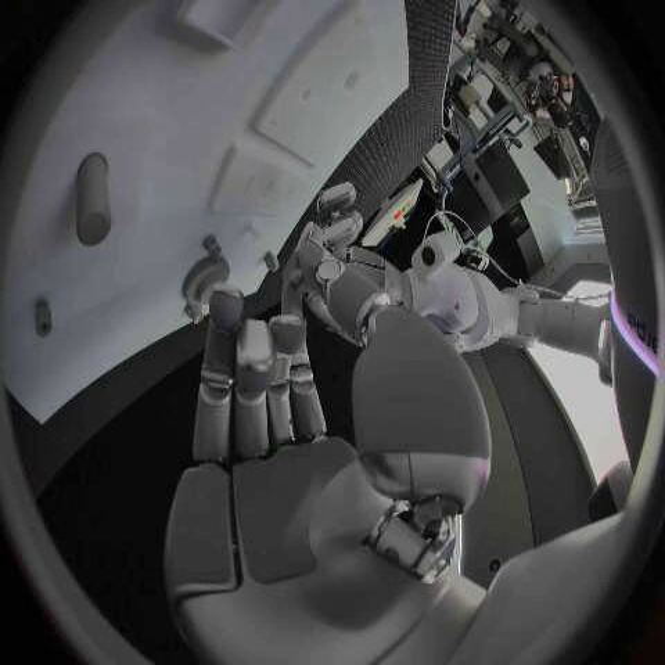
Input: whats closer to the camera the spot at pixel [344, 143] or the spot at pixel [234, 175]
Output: The spot at pixel [234, 175]
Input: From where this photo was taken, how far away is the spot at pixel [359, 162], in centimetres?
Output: 25.7 centimetres
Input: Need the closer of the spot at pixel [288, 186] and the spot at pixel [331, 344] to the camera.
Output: The spot at pixel [288, 186]
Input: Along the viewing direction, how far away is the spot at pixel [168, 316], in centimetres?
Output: 18.1 centimetres
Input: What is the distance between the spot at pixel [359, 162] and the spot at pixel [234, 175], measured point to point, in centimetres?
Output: 22.1 centimetres
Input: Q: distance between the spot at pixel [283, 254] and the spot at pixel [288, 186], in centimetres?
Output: 15.4 centimetres
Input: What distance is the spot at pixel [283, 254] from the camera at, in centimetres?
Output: 33.4 centimetres
